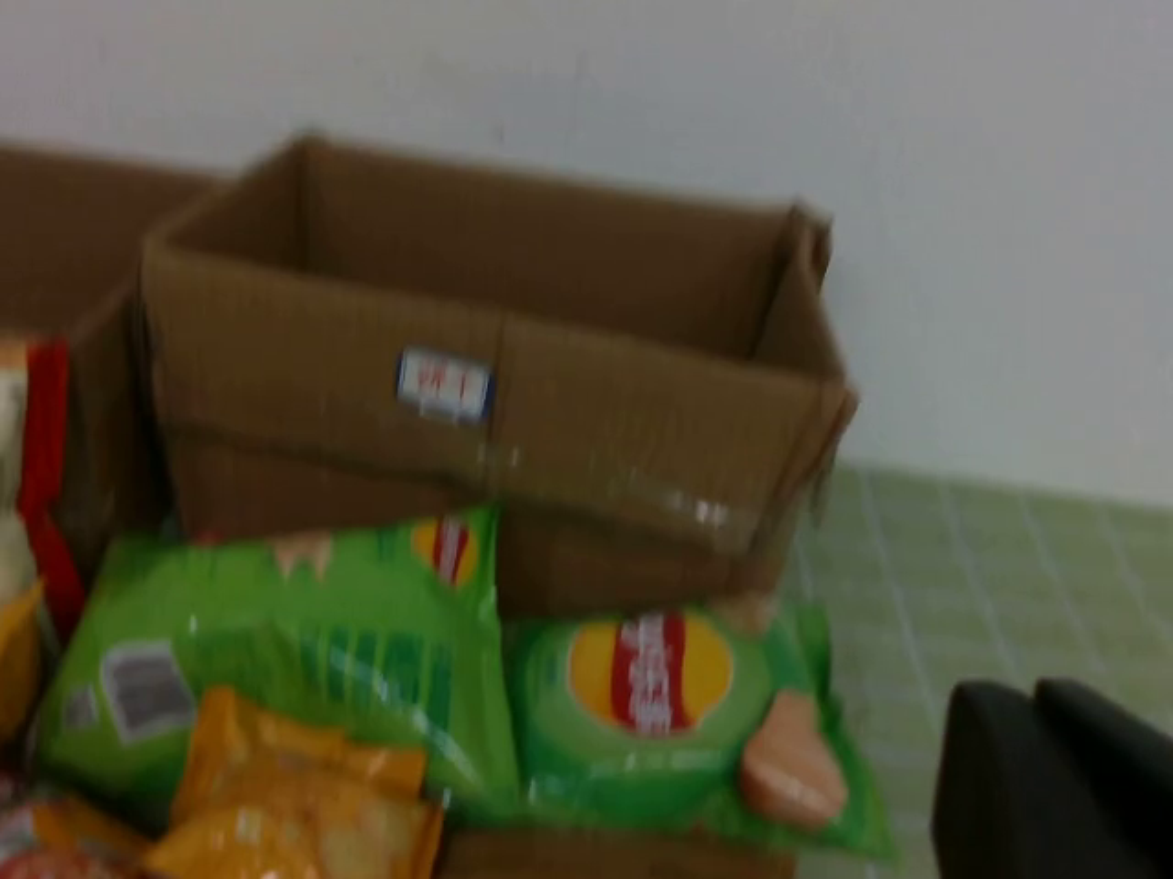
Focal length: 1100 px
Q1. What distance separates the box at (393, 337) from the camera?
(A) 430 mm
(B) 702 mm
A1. (A)

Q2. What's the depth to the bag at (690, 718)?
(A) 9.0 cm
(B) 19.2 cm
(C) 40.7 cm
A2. (C)

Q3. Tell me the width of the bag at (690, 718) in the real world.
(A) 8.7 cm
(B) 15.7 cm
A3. (A)

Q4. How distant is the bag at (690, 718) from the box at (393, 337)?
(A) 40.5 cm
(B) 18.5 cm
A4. (B)

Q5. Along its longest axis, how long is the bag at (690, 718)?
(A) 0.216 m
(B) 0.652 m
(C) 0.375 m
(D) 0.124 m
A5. (D)

